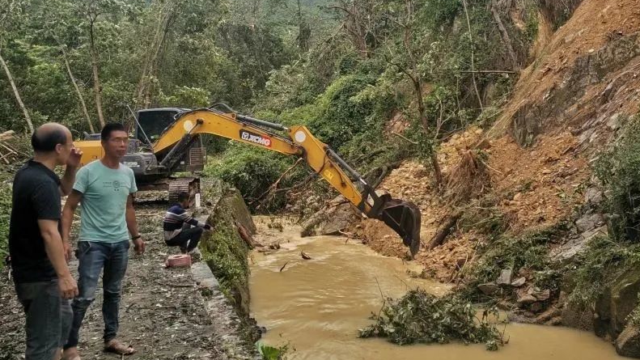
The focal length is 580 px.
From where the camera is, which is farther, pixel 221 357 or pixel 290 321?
pixel 290 321

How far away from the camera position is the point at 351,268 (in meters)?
10.4

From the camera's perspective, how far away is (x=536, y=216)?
9.00 meters

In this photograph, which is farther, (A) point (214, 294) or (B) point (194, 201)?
(B) point (194, 201)

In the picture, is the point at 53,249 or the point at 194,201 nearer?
the point at 53,249

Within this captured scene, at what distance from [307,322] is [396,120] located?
34.1 ft

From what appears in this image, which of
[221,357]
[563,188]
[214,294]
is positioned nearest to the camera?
[221,357]

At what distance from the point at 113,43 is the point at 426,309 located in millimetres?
18125

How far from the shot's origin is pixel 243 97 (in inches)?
1219

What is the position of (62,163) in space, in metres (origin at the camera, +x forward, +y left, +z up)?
(3.49, 1.51, 0.09)

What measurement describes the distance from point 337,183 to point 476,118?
691 centimetres

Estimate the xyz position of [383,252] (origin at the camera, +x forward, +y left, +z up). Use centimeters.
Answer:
(1133, -125, -141)

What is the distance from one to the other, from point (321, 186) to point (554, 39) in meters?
6.68

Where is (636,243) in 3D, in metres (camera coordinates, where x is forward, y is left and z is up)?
(6.73, -3.72, -0.75)

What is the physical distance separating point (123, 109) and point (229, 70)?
804 centimetres

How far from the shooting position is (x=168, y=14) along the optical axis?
2313cm

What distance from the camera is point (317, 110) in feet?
65.8

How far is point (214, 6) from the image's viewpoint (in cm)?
2511

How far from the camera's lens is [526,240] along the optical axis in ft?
27.3

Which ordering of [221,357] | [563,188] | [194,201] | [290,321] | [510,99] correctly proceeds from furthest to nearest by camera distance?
[510,99]
[194,201]
[563,188]
[290,321]
[221,357]

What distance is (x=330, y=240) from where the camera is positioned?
42.0 ft

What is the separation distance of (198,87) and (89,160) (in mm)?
14589

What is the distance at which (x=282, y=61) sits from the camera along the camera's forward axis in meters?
32.9
